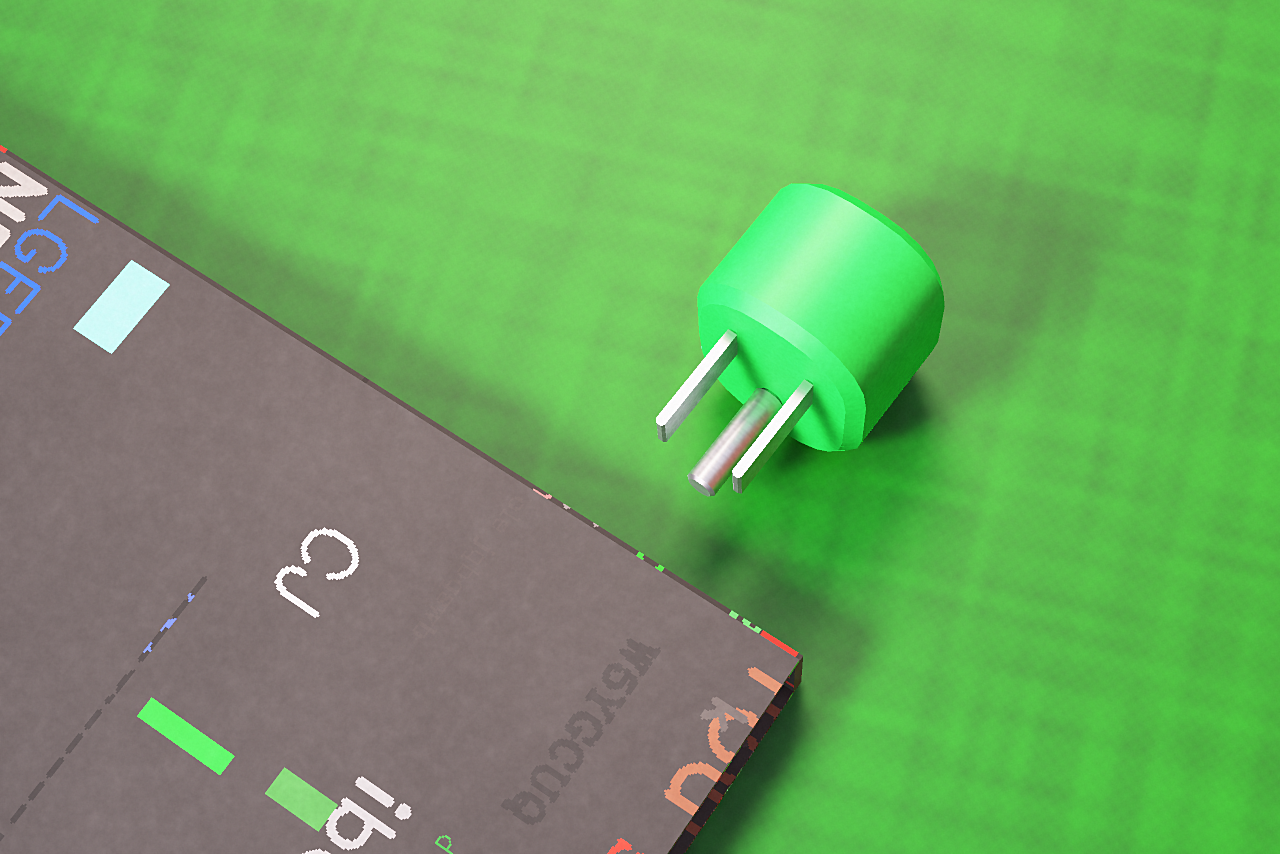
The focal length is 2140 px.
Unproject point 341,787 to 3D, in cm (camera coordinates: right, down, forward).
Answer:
(-3.9, 4.7, 28.2)

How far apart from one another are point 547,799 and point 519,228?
9.3 cm

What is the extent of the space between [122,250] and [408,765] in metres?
0.09

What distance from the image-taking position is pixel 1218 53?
1.097 ft

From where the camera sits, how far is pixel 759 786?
11.54 inches

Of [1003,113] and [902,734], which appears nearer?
[902,734]

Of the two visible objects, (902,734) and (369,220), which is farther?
(369,220)

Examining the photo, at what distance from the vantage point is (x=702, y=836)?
0.954ft

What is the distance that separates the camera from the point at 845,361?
28.1cm

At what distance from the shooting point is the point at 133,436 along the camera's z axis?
0.30 m

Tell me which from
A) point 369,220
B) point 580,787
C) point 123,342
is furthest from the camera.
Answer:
point 369,220

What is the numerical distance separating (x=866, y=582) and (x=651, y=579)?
0.03 metres

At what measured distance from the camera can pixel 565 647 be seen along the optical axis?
0.945 ft

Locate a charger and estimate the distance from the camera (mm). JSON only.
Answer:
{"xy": [808, 331], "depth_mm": 280}

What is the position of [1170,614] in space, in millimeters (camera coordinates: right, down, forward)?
(74, 26, 300)

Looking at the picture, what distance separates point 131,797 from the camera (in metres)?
0.28

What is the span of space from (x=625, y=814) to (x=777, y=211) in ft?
0.27

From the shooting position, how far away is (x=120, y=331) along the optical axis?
1.016 feet
